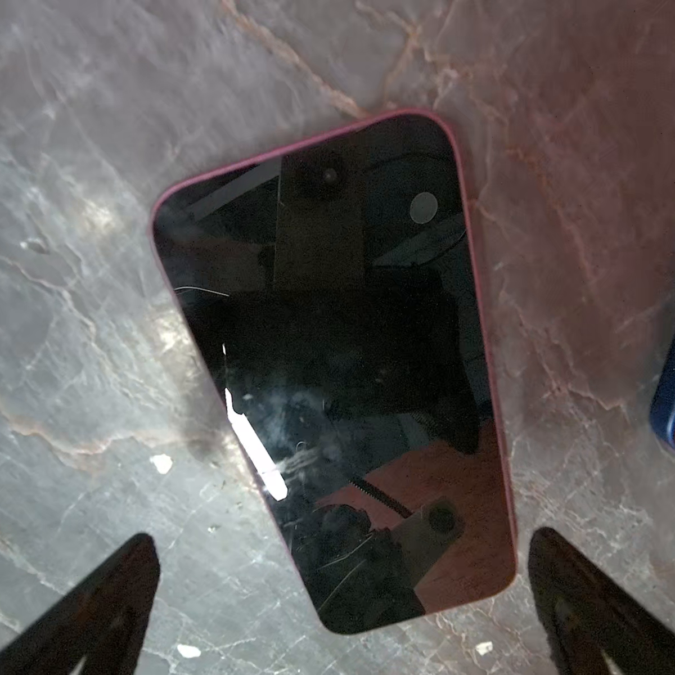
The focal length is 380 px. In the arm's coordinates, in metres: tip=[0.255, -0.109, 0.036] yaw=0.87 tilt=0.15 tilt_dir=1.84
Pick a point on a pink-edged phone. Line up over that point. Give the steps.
Pink-edged phone: at (315, 251)
Spot straight below the gripper: (339, 491)
Error right in the picture ≈ -0.005 m
Error up in the picture ≈ 0.066 m
Picture right, in the arm's axes = (cos(yaw), sin(yaw)) = (cos(0.87), sin(0.87)) = (0.645, 0.764)
Picture up, in the arm's axes = (-sin(yaw), cos(yaw)) = (-0.764, 0.645)
Move = error right · picture right + error up · picture up = -0.005 · (0.645, 0.764) + 0.066 · (-0.764, 0.645) = (-0.054, 0.039) m
Target = tip + move = (0.255, -0.109) + (-0.054, 0.039) = (0.201, -0.070) m
Length of the move = √((-0.054)² + 0.039²) = 0.067 m
Lined up before moving (within 0.02 m)? 0.067 ≥ 0.02, so no
